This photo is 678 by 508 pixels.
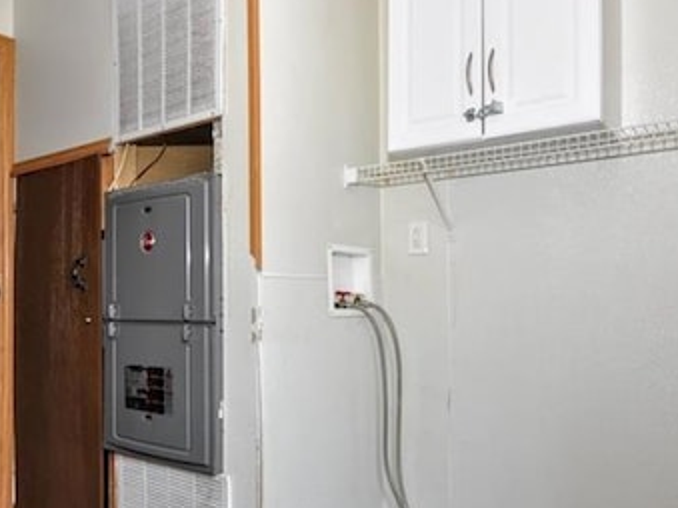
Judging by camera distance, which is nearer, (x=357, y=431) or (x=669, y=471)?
(x=669, y=471)

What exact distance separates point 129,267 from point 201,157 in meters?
0.54

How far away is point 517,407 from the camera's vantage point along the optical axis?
2.13 meters

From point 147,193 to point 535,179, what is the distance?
1.37m

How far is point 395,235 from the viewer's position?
2434mm

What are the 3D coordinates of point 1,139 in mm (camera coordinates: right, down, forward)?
(-1494, -503, 2715)

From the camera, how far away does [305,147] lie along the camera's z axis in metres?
2.10

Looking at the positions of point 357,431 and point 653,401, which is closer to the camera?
point 653,401

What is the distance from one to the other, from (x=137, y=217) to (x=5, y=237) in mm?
923

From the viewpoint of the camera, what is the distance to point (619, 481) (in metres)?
1.93

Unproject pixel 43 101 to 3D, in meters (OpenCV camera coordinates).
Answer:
(-1.26, -0.65, 2.62)

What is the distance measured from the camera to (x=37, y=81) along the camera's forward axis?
265cm

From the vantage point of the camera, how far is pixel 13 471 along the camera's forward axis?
8.65 ft

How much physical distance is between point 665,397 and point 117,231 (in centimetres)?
195

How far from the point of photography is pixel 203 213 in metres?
1.98

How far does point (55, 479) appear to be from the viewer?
2.43m

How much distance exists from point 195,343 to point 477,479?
44.9 inches

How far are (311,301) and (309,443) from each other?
0.48 meters

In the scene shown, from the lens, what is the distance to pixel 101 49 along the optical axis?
7.95 feet

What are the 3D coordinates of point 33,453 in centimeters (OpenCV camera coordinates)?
(-130, 85, 255)
